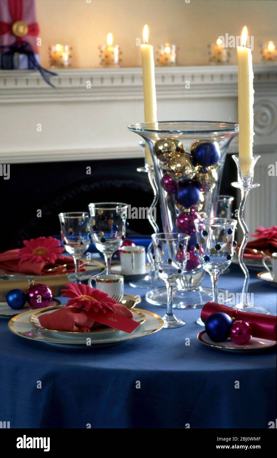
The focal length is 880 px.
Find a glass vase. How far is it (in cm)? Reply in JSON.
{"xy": [186, 189], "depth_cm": 169.0}
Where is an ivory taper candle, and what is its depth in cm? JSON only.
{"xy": [245, 102], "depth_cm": 164.8}
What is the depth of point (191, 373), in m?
1.36
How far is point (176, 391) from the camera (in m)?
1.36
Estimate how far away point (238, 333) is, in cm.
142.8
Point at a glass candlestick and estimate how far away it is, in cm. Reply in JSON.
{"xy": [245, 191], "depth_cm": 168.2}
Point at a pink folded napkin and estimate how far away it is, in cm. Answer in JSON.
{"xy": [76, 319], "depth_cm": 144.7}
